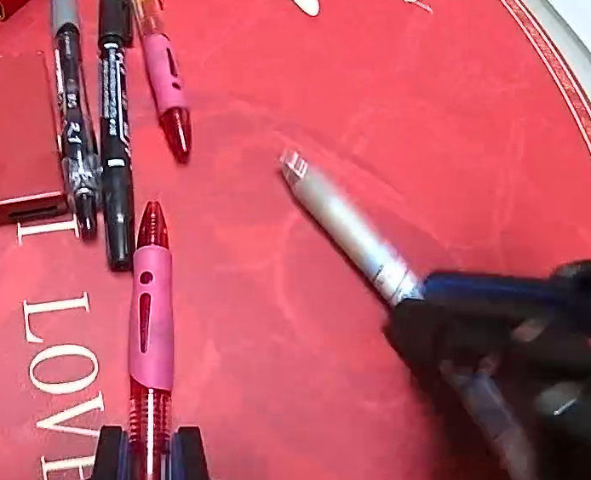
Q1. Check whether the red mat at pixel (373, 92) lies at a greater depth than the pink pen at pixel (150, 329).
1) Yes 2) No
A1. 1) Yes

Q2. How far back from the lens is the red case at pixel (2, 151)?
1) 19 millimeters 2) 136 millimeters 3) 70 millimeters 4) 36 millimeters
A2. 2) 136 millimeters

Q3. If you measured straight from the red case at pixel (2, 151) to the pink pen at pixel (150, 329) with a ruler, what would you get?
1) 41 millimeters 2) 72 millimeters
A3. 2) 72 millimeters

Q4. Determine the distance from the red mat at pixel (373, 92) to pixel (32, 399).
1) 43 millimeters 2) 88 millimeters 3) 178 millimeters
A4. 3) 178 millimeters

